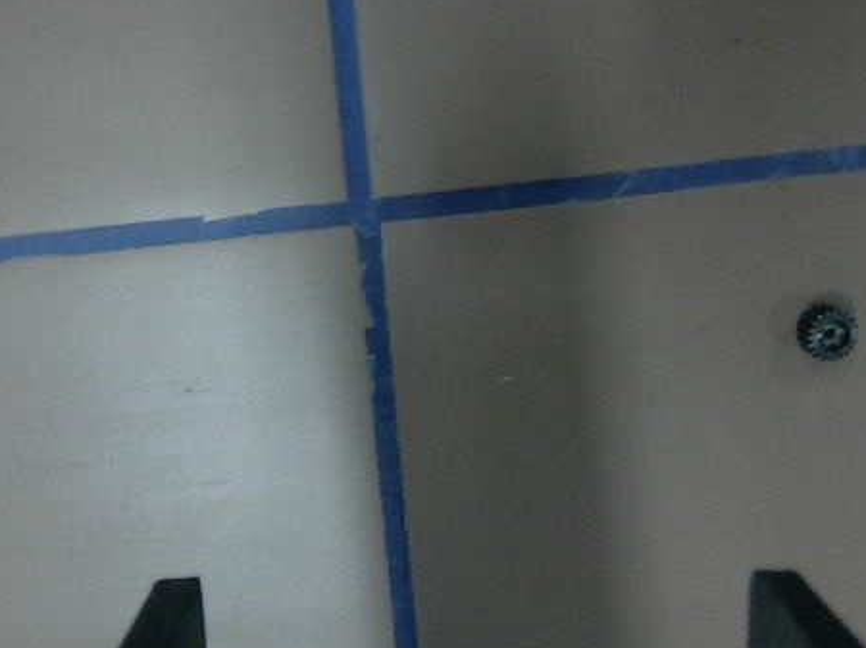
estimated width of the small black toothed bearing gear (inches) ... 1
